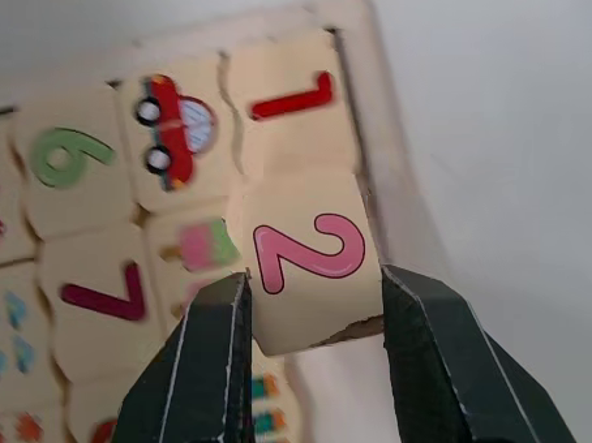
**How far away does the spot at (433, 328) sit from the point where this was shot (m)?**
Roughly 0.074 m from the viewpoint.

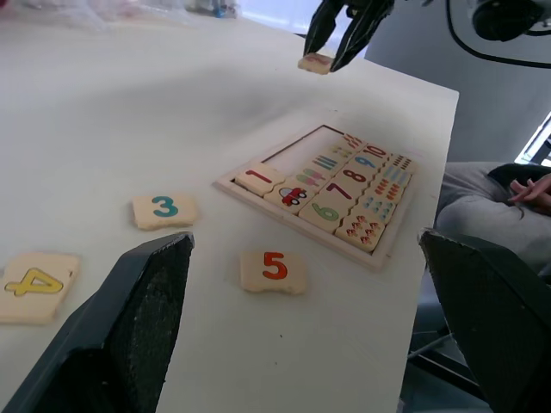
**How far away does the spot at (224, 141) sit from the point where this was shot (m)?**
Roughly 0.303 m from the viewpoint.

